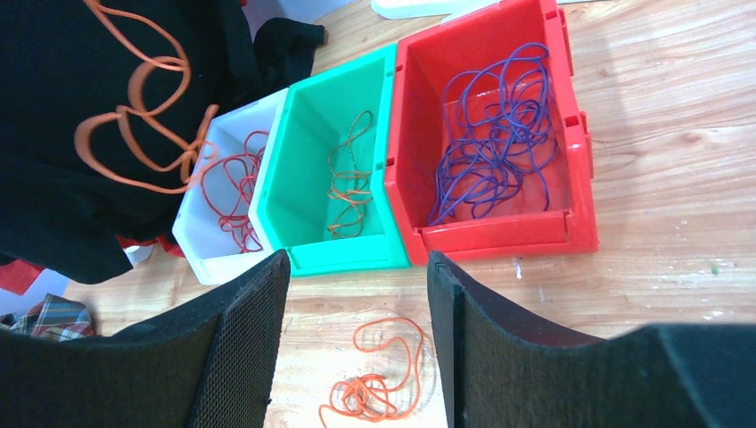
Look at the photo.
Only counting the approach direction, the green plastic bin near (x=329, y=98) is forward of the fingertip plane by 10 inches.
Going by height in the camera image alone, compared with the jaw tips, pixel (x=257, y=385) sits lower.
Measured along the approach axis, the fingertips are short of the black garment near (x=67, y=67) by 9 inches.
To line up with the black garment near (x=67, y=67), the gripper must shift left.
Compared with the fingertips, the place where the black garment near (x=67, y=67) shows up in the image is higher.
